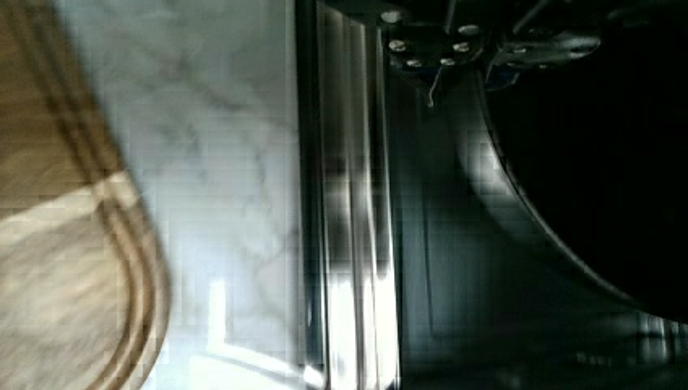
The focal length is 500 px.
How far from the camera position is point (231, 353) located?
0.228 meters

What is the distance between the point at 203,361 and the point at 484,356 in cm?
13.5

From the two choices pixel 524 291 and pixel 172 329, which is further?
pixel 524 291

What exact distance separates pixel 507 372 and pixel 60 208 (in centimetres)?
20.6

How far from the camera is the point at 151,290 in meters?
0.204

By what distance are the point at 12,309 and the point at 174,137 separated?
3.66 inches

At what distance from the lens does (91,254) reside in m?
0.197

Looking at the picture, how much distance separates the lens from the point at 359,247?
216 millimetres

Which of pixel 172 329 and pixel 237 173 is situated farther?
pixel 237 173

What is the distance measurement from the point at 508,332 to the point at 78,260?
0.203m

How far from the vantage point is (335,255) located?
0.216m

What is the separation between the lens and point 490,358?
0.251m

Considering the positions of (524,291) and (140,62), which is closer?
(140,62)

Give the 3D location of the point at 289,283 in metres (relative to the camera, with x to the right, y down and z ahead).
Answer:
(-0.030, 0.046, 0.244)

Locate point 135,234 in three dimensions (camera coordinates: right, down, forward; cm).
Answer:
(-8.7, 1.8, 20.3)

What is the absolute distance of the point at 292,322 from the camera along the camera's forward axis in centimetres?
24.2

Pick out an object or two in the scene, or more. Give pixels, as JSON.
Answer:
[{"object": "bowl", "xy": [584, 163]}]

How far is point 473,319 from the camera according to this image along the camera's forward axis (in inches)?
9.89
